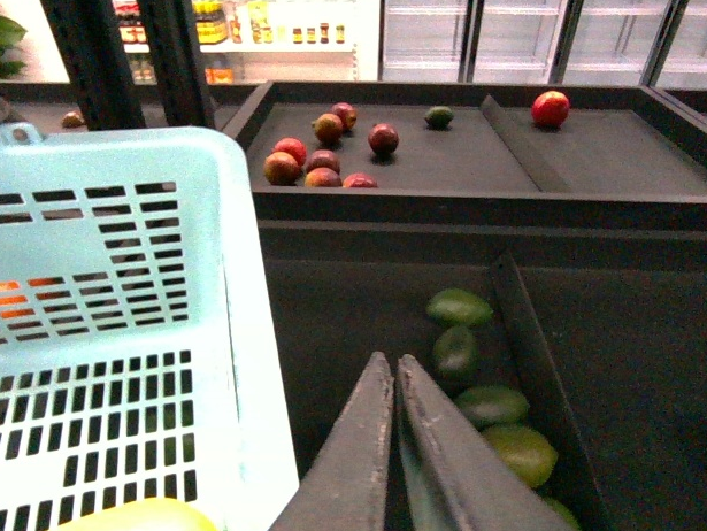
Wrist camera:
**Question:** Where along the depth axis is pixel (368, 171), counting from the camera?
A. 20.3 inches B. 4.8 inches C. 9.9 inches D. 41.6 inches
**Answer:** D. 41.6 inches

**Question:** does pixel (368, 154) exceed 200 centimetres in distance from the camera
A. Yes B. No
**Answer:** B. No

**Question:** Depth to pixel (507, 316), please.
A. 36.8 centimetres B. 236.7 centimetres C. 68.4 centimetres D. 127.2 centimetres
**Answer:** C. 68.4 centimetres

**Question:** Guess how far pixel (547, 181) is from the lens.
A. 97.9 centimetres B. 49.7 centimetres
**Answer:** A. 97.9 centimetres

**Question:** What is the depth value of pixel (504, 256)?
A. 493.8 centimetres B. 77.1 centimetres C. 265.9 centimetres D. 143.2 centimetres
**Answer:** B. 77.1 centimetres

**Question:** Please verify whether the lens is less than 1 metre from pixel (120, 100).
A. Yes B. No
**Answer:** A. Yes

